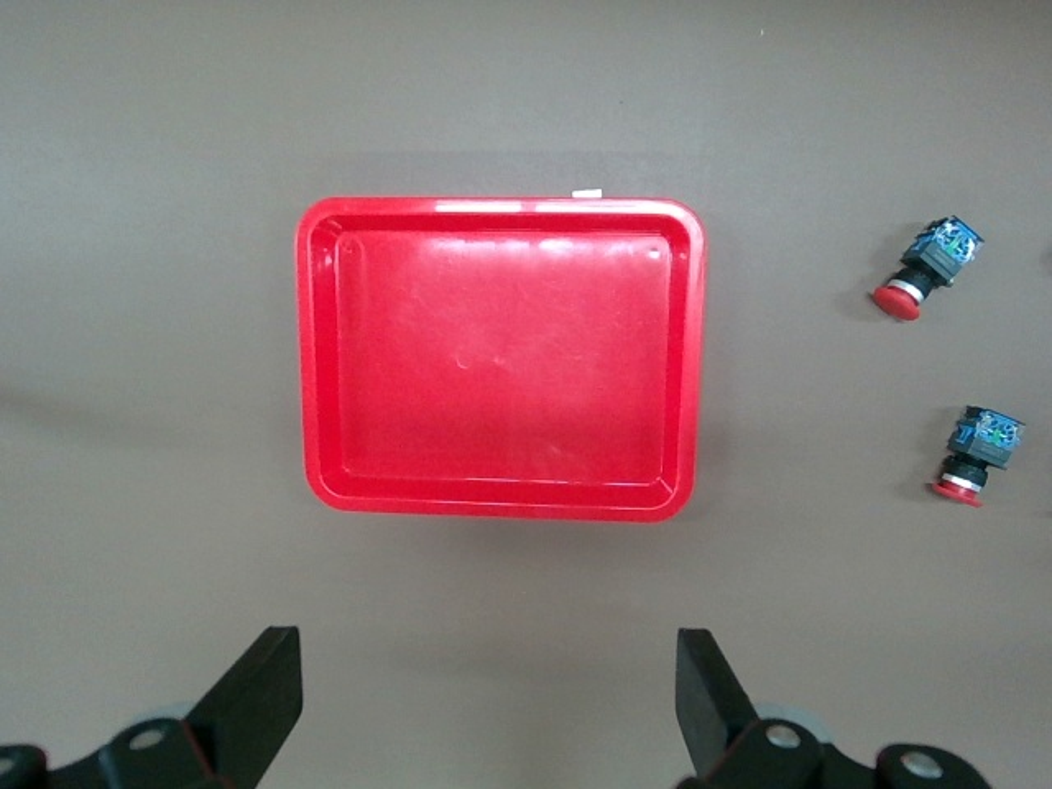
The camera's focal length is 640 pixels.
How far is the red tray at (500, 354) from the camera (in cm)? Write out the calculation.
True span ≈ 34.9 cm
Edge pixels: (300, 350), (701, 361)
Span in the image = √((701 - 300)² + (361 - 350)²) = 401 px
Distance = focal length · true span / span in the image = 640 · 34.9 / 401 = 55.7 cm
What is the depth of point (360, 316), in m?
0.579
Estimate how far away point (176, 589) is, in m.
0.647
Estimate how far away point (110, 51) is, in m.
0.563
